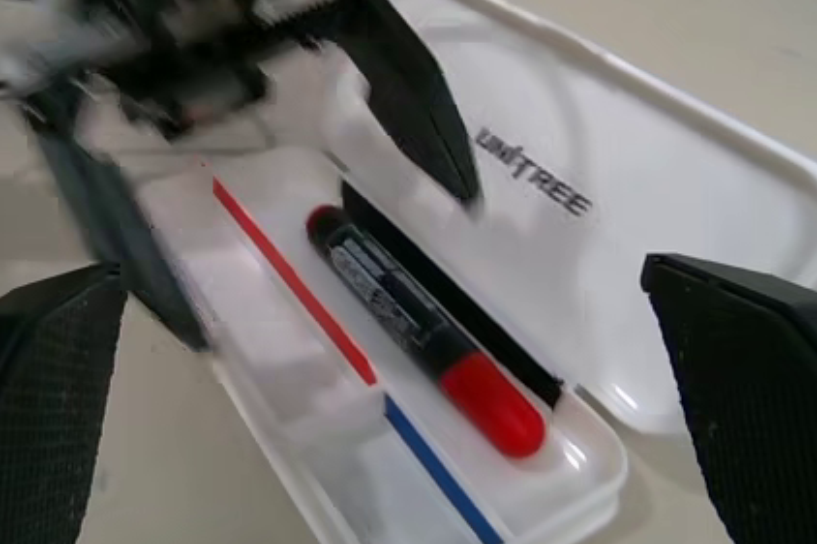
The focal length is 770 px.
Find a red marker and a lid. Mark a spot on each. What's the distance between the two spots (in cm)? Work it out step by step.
Red marker: at (403, 306), depth ≈ 27.2 cm
Lid: at (605, 169), depth ≈ 25.5 cm
Offset in the image plane ≈ 8.1 cm
Depth offset = 27.2 - 25.5 = 1.7 cm
Total distance = √(offset in the image plane² + depth offset²) = √(8.1² + 1.7²) = 8.3 cm
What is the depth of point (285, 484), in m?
0.228
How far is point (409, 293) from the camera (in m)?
0.277
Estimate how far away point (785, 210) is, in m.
0.212
